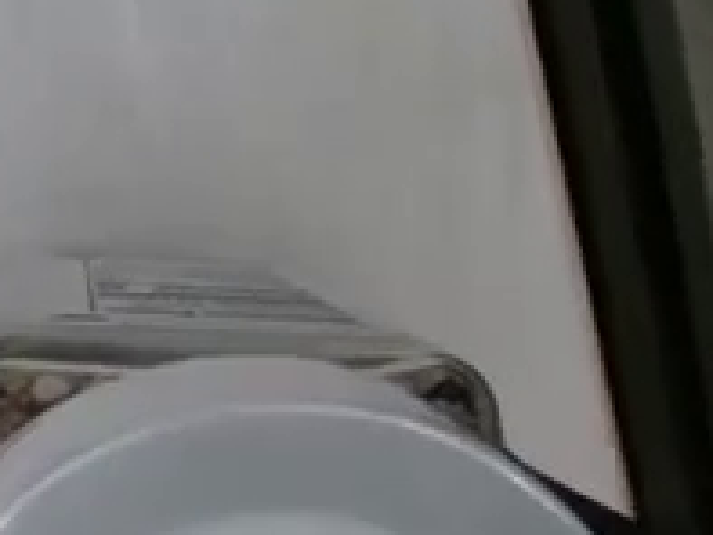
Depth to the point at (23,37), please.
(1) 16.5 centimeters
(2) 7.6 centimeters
1
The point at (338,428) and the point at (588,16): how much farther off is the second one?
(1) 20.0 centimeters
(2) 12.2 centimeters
2
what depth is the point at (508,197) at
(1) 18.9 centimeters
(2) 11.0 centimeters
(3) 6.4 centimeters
1
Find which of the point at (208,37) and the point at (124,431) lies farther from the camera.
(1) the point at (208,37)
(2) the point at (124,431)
1
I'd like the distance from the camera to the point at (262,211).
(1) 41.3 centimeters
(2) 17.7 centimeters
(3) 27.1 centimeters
2
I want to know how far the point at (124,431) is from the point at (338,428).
1.2 centimeters
